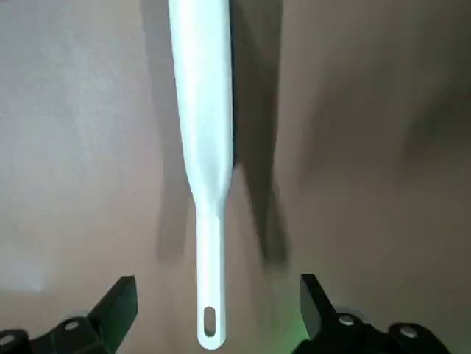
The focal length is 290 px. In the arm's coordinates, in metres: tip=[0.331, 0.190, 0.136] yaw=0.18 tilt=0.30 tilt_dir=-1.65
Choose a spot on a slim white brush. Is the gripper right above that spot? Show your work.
Slim white brush: at (200, 31)
Going straight down, the gripper lands at: (238, 179)
Error right in the image: about -0.020 m
Error up in the image: about 0.126 m
Image right, in the arm's axes = (cos(yaw), sin(yaw)) = (cos(0.18), sin(0.18)) = (0.984, 0.179)
Image up, in the arm's axes = (-sin(yaw), cos(yaw)) = (-0.179, 0.984)
Move = error right * image right + error up * image up = -0.020 * (0.984, 0.179) + 0.126 * (-0.179, 0.984) = (-0.042, 0.120) m
New position = tip + move = (0.331, 0.190) + (-0.042, 0.120) = (0.289, 0.310) m
Length of the move = sqrt((-0.042)^2 + 0.120^2) = 0.127 m
Lined up (within 0.02 m)? 0.127 >= 0.02, so no
